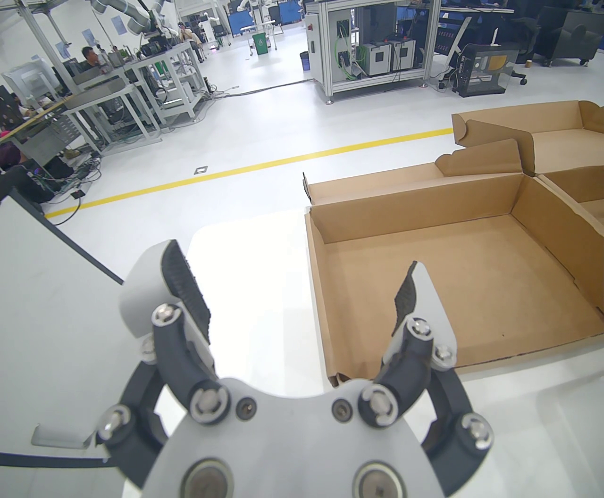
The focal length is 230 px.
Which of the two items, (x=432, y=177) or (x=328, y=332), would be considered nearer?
(x=328, y=332)

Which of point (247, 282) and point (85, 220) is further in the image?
point (85, 220)

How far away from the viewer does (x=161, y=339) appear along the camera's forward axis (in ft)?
0.234

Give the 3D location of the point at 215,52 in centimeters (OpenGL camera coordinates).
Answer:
(-201.4, 509.9, -549.1)

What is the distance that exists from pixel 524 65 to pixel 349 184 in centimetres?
412.5

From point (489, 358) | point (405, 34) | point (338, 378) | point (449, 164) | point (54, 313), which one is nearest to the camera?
point (338, 378)

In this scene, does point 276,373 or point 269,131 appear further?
point 269,131

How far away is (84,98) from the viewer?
259.5 centimetres

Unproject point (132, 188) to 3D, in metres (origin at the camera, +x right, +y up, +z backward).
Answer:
(-1.604, 0.622, -2.171)

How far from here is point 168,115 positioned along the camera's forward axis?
3.100 m

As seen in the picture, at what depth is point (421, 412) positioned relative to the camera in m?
0.204

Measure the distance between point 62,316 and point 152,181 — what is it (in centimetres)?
219.1

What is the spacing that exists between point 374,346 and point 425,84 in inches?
134.17

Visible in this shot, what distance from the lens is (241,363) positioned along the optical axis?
0.264 meters

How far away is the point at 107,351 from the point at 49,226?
11.13 inches

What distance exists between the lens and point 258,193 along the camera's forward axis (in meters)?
1.732

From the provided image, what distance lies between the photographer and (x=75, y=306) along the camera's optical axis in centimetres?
42.5

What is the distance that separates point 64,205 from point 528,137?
3.414 metres

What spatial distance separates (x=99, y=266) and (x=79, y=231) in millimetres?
1991

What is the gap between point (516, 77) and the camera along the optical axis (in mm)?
2264

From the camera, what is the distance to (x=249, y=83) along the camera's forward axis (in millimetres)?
3794

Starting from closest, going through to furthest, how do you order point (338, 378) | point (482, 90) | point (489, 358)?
point (338, 378) → point (489, 358) → point (482, 90)

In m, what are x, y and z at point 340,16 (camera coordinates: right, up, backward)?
(0.472, 2.398, -2.136)
